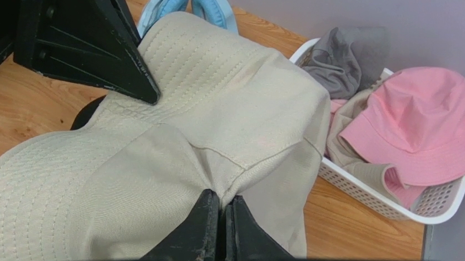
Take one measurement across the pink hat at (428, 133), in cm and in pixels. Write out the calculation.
True size ≈ 20.2 cm
Edges: (402, 179), (462, 76)
Size in pixels = sqrt((462 - 402)^2 + (179 - 76)^2) = 119 px
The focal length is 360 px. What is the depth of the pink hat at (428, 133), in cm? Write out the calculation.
Depth = focal length * true size / size in pixels = 360 * 20.2 / 119 = 61.1 cm
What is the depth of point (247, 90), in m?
0.209
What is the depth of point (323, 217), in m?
0.614
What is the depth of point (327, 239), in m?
0.600
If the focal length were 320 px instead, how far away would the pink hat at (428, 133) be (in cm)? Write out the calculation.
Depth = focal length * true size / size in pixels = 320 * 20.2 / 119 = 54.3 cm
